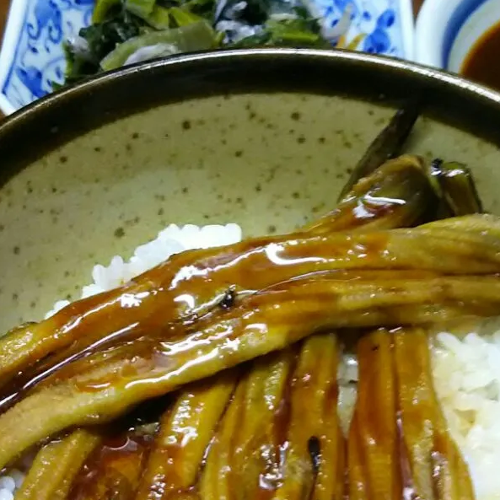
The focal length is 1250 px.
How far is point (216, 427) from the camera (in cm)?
24.5
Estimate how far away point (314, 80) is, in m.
0.267
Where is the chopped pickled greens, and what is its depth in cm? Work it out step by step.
Location: (182, 21)
Edge pixels: (66, 42), (341, 24)
Span in pixels = √((341 − 66)² + (42 − 24)²) = 276 px
Physical span ≈ 7.6 cm
Distance = focal length × physical span ÷ span in pixels = 1250 × 7.6 ÷ 276 = 34.4 cm
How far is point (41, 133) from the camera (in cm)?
25.7
